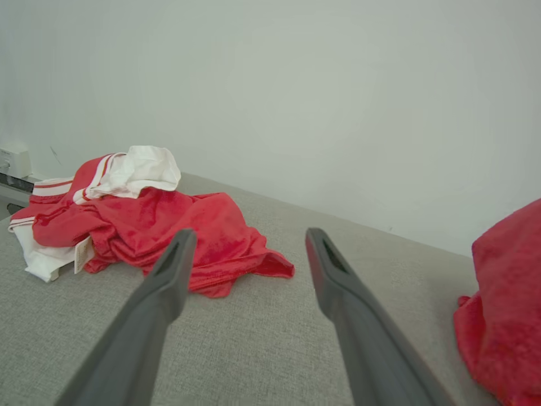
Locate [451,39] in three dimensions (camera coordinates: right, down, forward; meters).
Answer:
(0.359, -0.325, 0.584)

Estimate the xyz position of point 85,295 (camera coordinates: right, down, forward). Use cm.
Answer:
(-15.1, 7.6, 20.9)

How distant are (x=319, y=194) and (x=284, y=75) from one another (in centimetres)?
29.9

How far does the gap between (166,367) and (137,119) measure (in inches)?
27.32

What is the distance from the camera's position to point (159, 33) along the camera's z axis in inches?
24.79

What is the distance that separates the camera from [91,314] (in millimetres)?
196

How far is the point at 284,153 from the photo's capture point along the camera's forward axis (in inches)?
27.88

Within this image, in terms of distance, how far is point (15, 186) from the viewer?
0.816 m

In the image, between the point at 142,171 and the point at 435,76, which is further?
the point at 435,76

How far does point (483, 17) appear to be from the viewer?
0.563 meters

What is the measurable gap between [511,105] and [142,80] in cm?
83.2

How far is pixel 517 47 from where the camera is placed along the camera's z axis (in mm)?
575

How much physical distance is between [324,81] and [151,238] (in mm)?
550

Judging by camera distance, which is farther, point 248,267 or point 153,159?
point 153,159

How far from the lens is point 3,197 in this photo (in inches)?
28.72

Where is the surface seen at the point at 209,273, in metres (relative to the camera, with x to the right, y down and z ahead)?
(-0.051, 0.059, 0.227)

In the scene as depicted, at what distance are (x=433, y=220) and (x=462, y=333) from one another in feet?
1.736

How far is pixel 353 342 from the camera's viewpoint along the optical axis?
66mm

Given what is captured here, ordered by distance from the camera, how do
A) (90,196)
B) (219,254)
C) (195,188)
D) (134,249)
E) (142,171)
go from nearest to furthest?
(134,249) < (219,254) < (90,196) < (142,171) < (195,188)

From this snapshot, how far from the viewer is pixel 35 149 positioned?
78.9 centimetres

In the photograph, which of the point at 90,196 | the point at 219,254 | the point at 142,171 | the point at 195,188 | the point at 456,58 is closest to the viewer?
the point at 219,254

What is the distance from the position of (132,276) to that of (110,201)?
0.272ft
